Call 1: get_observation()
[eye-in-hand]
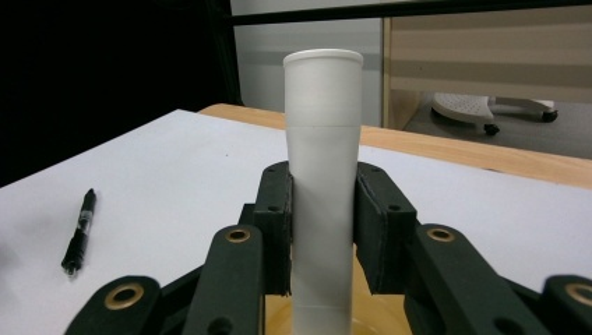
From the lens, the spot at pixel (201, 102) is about 129.0cm away.
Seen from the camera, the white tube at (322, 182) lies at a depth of 8.7cm.
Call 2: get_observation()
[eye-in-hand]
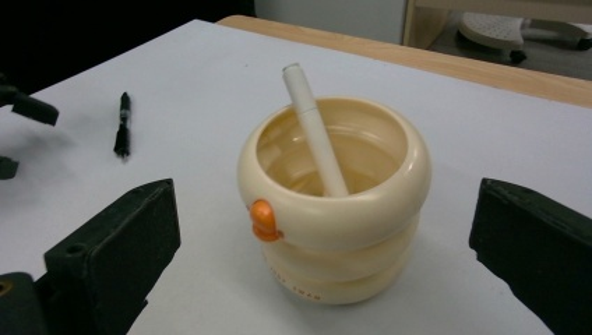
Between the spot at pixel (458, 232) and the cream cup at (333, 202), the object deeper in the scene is the spot at pixel (458, 232).
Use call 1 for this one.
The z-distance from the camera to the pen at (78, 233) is 29.9cm.
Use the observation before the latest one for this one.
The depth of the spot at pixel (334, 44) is 142.6cm.
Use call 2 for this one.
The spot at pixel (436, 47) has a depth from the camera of 163.5cm.
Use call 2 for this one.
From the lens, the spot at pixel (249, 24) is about 61.4cm away.
